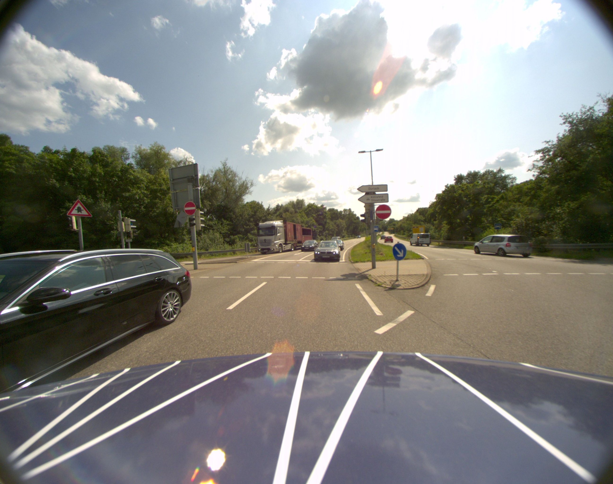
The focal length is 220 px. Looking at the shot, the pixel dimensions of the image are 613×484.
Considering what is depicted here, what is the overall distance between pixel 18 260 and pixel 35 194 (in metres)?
7.10

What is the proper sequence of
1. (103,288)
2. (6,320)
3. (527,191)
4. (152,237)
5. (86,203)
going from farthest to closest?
(152,237), (86,203), (527,191), (103,288), (6,320)

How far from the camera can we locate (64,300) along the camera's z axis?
116 inches

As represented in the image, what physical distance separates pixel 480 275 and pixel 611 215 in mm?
15150

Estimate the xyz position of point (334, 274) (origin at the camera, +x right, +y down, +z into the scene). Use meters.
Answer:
(1.30, 1.46, 10.57)

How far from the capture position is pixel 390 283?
7.56 meters

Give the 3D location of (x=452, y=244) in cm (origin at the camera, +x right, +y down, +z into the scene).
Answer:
(2080, -7, 3088)

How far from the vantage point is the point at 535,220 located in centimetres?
1893

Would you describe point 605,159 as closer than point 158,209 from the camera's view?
Yes

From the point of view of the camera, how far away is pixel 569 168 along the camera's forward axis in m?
15.3

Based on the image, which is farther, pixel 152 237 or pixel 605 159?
pixel 152 237

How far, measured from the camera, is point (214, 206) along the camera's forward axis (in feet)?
132

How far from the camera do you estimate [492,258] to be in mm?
14606

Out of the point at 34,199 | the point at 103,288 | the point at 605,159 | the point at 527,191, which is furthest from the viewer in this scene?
the point at 34,199

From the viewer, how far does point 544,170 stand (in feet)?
53.8

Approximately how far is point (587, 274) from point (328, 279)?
10.0 m

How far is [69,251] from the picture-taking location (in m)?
20.6

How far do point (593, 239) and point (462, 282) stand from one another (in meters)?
16.0

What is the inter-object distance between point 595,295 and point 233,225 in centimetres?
4336

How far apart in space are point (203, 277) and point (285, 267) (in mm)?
4548

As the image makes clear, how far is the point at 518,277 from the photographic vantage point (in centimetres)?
818

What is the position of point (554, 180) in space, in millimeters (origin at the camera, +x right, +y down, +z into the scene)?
(17243, -4437, 15056)

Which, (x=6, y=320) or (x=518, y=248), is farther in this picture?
(x=518, y=248)
